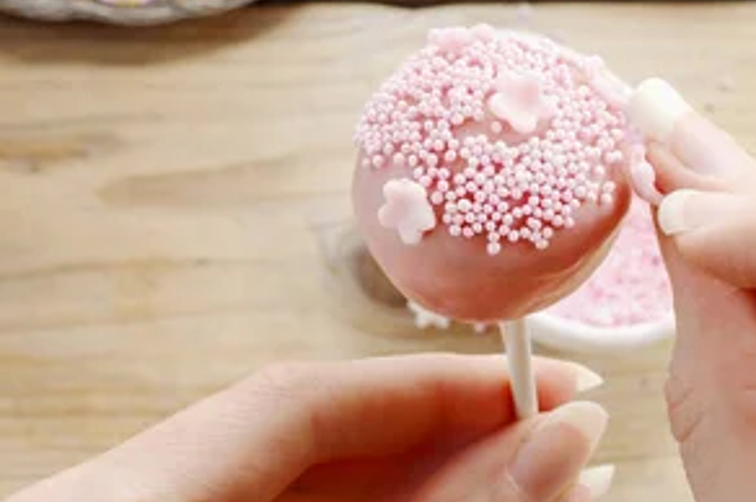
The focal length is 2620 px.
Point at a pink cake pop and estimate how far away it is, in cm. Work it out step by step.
Location: (493, 172)
Edges: (438, 311), (544, 40)
Apparent span = √((544 − 438)² + (311 − 40)²) = 291 px
True span ≈ 4.0 cm
Depth = focal length × true span ÷ apparent span = 2620 × 4.0 ÷ 291 = 36.0 cm
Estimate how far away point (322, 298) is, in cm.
48.2
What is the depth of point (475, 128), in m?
0.361
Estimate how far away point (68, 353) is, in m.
0.477
